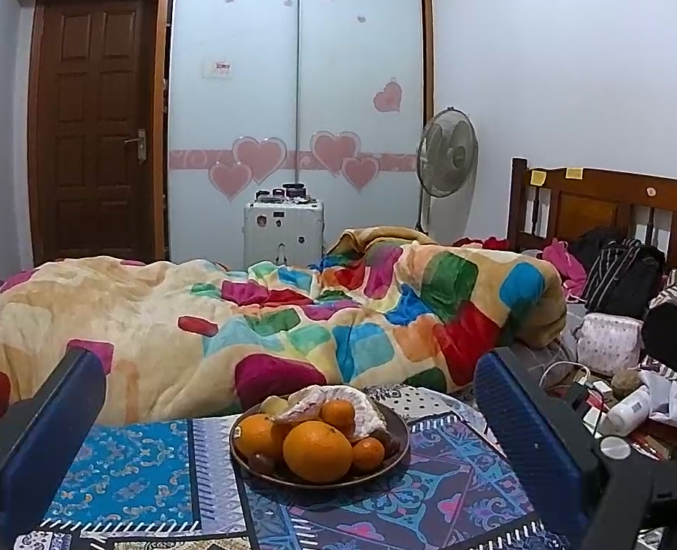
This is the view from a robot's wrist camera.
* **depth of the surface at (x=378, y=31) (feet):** 7.4
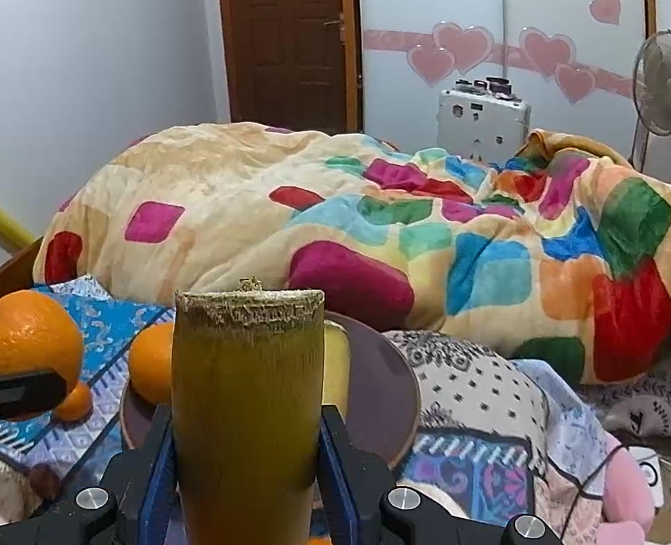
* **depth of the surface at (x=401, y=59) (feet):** 6.1
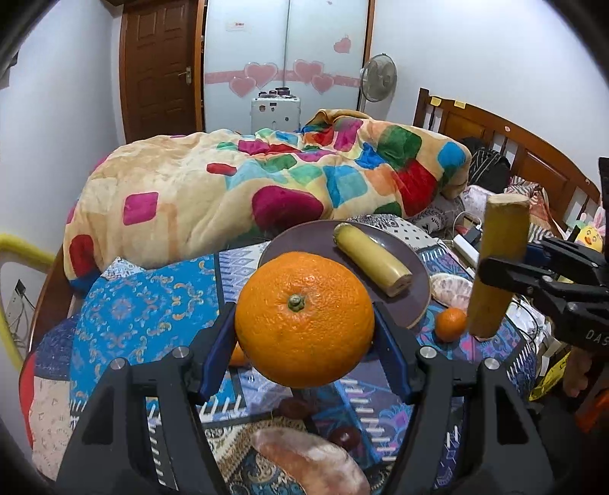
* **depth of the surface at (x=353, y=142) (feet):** 2.7
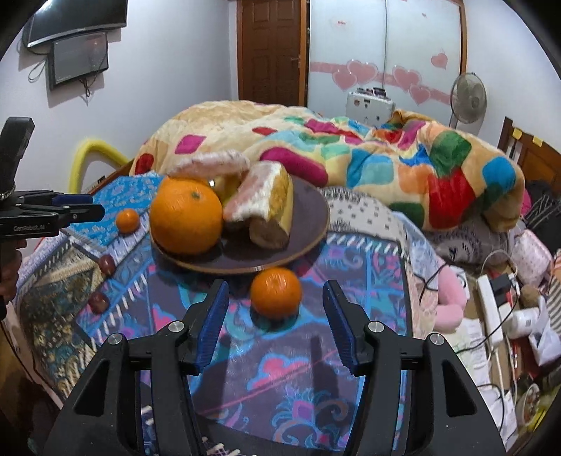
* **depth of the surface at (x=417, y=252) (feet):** 1.1
